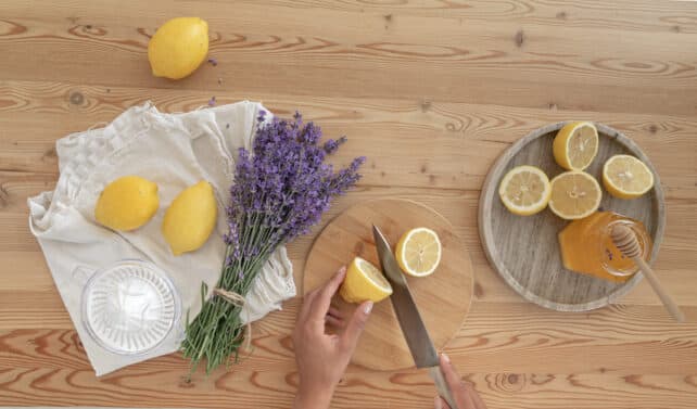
- From the camera's point of view, is the clear glass dish more than 39 cm away?
[A] No [B] Yes
- [B]
- Estimate depth: the wooden serving tray at [540, 231].
[A] 94.8 cm [B] 186.1 cm [C] 48.3 cm [D] 24.6 cm
- [A]
- What distance is the wooden honey dipper from the camera at?
[A] 85.9 cm [B] 136.9 cm
- [A]
- How far is the spot at pixel [159, 178] from where the picture was taken?
[A] 187.6 cm [B] 44.7 cm [C] 91.5 cm
- [C]
- Need depth of the whole lemon at [190, 218] from the camera.
[A] 85.8 cm [B] 181.3 cm
- [A]
- Distance, the clear glass dish at [129, 307] to the white linen cloth at [172, 173]?
[A] 16.5 cm [B] 24.6 cm
- [A]
